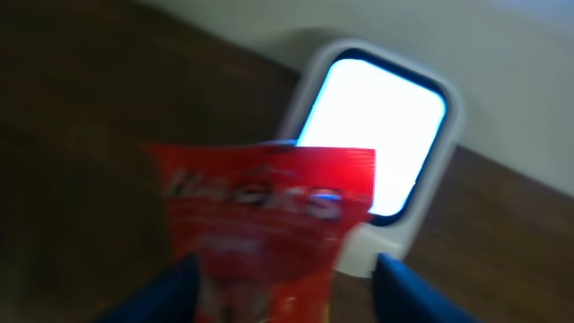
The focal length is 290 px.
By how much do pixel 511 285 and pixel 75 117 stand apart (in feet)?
1.194

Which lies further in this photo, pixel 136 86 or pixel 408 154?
pixel 136 86

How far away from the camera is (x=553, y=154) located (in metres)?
0.231

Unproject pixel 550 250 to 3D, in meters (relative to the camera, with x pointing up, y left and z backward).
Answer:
(-0.073, -0.215, -0.233)

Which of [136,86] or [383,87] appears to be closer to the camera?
[383,87]

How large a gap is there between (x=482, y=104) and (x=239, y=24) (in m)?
0.212

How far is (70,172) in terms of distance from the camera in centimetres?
21.4

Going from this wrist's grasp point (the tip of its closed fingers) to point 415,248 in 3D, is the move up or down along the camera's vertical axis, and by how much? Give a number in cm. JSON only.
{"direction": "down", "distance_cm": 3.2}

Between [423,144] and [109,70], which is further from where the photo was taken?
[109,70]

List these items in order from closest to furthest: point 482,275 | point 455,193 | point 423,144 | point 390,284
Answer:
point 390,284 < point 423,144 < point 482,275 < point 455,193

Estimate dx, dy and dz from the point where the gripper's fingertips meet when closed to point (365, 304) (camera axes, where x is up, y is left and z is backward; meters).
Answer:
(-0.066, -0.057, -0.108)

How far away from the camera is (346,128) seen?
0.165m

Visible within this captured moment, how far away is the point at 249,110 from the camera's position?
0.249m

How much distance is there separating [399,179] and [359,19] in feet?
0.422

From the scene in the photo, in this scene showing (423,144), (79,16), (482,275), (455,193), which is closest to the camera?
(423,144)

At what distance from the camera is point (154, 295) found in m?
0.065

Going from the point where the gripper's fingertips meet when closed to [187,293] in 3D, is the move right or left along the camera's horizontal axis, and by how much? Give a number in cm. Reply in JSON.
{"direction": "left", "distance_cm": 2.7}

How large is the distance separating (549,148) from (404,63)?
161 millimetres

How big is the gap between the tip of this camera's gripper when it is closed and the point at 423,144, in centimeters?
11.0

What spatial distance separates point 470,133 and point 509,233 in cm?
8.7

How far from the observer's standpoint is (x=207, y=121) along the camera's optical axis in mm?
241

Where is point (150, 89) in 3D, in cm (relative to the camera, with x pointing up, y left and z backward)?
(6.0, 11.4, -24.6)

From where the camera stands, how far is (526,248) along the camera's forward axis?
0.759 ft

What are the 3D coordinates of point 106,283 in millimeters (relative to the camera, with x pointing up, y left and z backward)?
(-81, 118, -191)

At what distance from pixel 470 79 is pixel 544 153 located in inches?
3.80

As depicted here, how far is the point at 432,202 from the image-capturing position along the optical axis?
0.778 feet

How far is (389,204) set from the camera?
15.7cm
